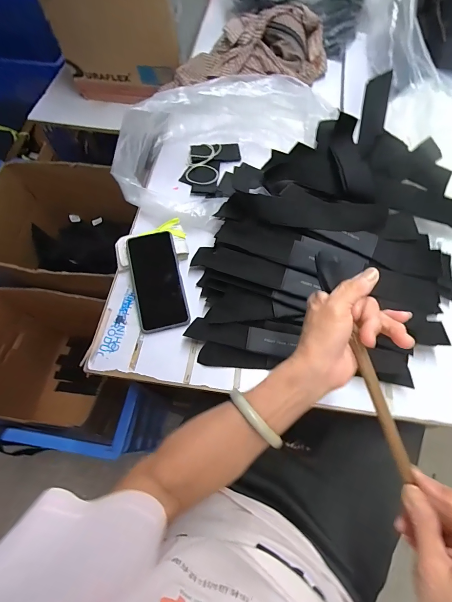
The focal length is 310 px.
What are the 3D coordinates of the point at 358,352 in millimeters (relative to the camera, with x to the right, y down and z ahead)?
(128, 50, 303)

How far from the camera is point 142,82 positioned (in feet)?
2.683

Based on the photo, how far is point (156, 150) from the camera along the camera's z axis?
66.8cm

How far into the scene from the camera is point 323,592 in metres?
0.345

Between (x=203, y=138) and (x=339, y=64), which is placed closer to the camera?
(x=203, y=138)

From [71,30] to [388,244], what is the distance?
0.840m

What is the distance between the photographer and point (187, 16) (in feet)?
2.520

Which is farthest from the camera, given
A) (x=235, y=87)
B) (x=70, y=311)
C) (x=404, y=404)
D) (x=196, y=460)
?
(x=70, y=311)

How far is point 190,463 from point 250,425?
0.218 ft

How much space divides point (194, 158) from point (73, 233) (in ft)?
2.464

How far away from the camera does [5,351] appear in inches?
36.76

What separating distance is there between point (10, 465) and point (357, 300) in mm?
1325

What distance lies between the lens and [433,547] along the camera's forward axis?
0.262 meters

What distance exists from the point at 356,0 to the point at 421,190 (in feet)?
2.100

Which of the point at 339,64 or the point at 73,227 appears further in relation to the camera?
the point at 73,227

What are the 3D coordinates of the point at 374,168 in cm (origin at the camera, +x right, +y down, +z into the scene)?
(25.2, -22.6, 53.2)

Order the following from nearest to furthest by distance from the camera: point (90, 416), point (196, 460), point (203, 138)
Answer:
point (196, 460)
point (203, 138)
point (90, 416)

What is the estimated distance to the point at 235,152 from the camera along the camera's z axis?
2.155ft

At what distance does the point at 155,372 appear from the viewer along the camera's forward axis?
1.538 ft

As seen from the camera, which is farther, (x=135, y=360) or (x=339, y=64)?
(x=339, y=64)

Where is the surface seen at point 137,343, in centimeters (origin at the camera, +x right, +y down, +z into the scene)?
(-13.7, 6.5, 48.4)

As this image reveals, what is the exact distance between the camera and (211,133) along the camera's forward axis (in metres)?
0.670

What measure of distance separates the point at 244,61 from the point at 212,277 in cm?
56.8
